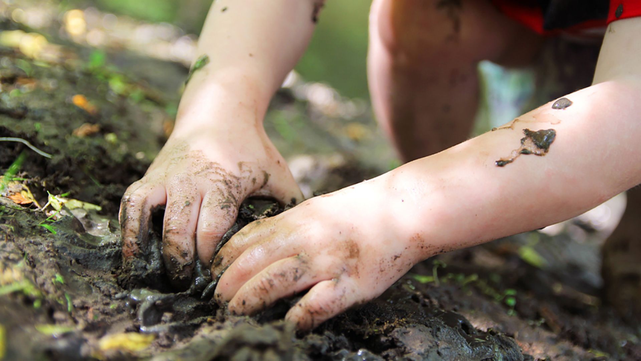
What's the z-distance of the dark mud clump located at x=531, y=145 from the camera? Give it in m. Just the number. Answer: 0.261
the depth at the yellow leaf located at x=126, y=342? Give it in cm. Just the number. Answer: 22.6
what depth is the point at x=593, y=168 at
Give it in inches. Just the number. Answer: 10.2
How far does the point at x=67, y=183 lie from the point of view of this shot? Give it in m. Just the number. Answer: 0.332
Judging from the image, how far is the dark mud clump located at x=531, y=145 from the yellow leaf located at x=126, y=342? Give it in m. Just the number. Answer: 0.196
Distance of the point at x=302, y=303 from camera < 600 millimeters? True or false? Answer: true
